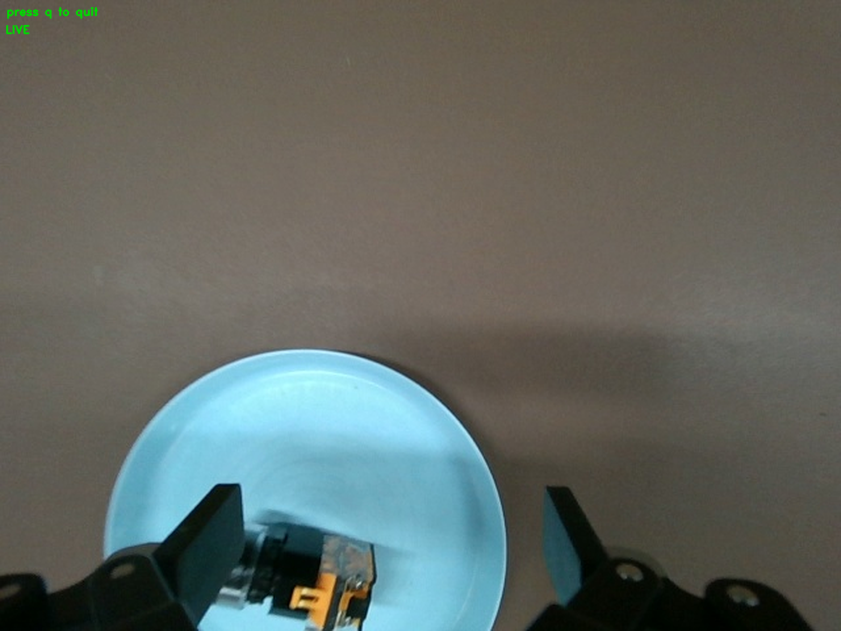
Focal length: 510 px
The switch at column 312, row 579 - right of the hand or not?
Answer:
No.
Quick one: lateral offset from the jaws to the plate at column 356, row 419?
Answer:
2.3 cm left.
